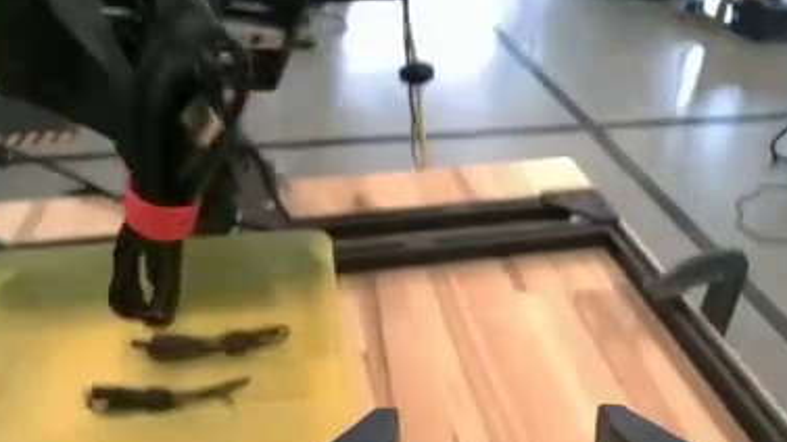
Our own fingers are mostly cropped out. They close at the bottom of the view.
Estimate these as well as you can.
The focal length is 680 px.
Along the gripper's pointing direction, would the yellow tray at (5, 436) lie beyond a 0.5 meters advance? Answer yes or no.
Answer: No
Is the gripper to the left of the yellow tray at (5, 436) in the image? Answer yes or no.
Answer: No
